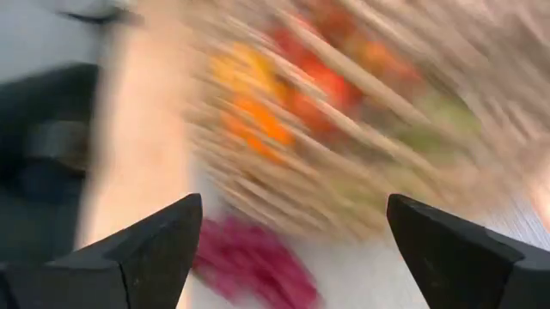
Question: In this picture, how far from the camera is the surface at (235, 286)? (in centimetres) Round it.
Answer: From the lens, the surface at (235, 286) is about 23 centimeters away.

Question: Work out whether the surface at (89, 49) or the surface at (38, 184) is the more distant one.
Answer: Comparing how far the surface at (89, 49) and the surface at (38, 184) are from the camera, the farther is the surface at (89, 49).

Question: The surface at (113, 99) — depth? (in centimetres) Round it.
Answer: The range from the camera to the surface at (113, 99) is 36 centimeters.

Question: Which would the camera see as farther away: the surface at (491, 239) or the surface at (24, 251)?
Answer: For the surface at (491, 239) versus the surface at (24, 251), the deeper object is the surface at (24, 251).

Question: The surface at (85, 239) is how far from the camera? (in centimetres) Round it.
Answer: From where the picture was taken, the surface at (85, 239) is about 27 centimeters away.

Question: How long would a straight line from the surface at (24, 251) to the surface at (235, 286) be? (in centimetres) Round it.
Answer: The straight-line distance between the surface at (24, 251) and the surface at (235, 286) is 20 centimeters.

